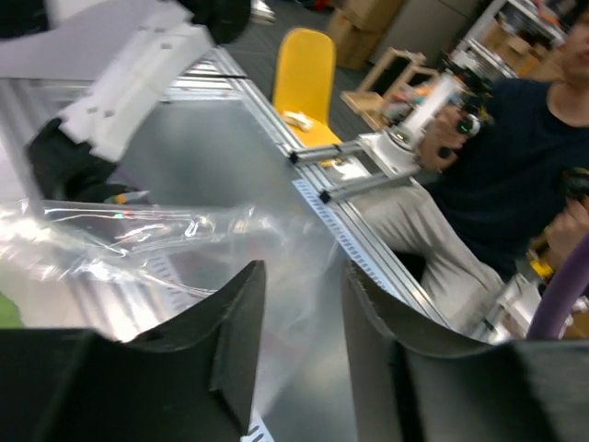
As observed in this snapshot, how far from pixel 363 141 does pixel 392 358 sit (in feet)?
3.239

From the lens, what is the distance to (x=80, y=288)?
45.9 centimetres

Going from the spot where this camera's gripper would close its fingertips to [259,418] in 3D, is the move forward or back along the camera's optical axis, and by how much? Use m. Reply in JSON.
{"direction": "forward", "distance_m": 0.315}

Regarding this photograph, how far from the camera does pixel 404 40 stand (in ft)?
13.538

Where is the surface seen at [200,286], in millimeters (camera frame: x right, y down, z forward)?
(-150, 99, 543)

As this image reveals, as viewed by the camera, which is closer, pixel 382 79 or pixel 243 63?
pixel 243 63

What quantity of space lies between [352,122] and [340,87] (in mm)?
599

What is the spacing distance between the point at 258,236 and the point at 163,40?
35.5 cm

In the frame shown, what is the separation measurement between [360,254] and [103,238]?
19.04 inches

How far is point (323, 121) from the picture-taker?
1892mm

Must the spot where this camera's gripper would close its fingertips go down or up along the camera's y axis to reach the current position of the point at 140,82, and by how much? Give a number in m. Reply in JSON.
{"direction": "up", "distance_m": 0.180}

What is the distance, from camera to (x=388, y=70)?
3.581m

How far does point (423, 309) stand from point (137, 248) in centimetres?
56.2

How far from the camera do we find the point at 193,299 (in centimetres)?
52.5

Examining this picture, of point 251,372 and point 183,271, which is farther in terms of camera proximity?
point 183,271

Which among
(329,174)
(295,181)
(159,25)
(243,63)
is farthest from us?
(243,63)

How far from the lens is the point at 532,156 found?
2.951 feet

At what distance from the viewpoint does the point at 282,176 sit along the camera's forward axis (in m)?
0.807

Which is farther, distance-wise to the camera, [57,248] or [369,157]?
[369,157]

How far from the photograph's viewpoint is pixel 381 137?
3.272 ft

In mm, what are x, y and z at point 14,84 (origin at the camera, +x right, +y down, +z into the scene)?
(-494, -238, 617)

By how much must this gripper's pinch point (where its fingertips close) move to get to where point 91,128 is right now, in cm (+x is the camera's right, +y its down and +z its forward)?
(-24.0, -12.6, 26.0)

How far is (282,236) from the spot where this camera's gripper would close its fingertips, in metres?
0.543

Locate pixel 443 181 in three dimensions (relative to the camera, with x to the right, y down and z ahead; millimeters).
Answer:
(449, -124, 1119)

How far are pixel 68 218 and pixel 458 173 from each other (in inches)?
38.66

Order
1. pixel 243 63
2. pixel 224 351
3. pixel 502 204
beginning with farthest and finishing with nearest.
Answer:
pixel 243 63 → pixel 502 204 → pixel 224 351

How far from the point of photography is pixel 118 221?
535mm
